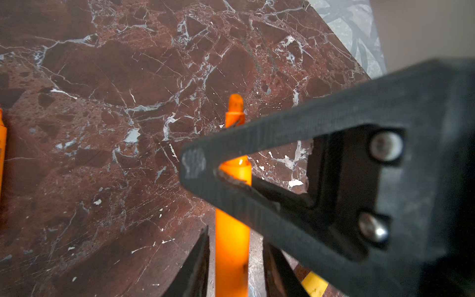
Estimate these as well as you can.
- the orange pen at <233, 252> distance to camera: 8 centimeters.
